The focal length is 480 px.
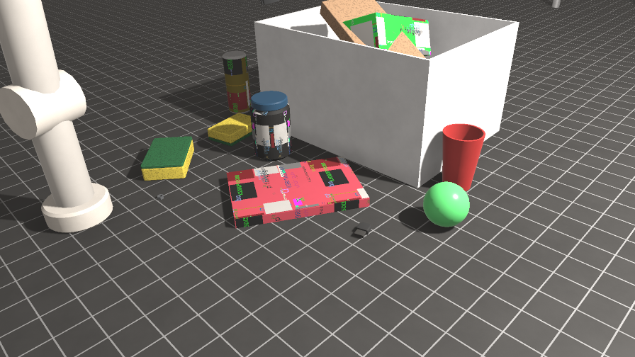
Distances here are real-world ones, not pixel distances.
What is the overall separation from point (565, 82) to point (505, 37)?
18.50 inches

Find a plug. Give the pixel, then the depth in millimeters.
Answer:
(362, 229), 706 millimeters

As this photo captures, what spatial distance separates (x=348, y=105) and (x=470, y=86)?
8.34 inches

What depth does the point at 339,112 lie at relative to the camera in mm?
875

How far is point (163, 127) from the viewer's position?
105.8 centimetres

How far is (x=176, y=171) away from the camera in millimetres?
853

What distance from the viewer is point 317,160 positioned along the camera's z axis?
2.866ft

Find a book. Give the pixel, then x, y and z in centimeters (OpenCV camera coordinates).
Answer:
[294,191], at (-3.8, 2.1, 78.5)

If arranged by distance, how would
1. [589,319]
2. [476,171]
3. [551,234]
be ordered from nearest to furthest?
[589,319], [551,234], [476,171]

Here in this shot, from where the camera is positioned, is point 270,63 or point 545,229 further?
point 270,63

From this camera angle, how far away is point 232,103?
109.7cm

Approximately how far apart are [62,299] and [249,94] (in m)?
0.623

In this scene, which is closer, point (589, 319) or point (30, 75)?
point (589, 319)

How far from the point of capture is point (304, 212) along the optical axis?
29.37 inches

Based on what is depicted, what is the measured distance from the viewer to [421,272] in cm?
63.6

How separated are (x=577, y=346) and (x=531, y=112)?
669mm

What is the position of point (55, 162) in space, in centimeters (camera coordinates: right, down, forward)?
(-37.5, -2.3, 68.8)

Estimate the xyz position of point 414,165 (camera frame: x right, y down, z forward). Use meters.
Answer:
(0.161, -0.022, 0.800)

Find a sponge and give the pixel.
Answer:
(231, 129)

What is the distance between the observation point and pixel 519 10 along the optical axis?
1.956 meters
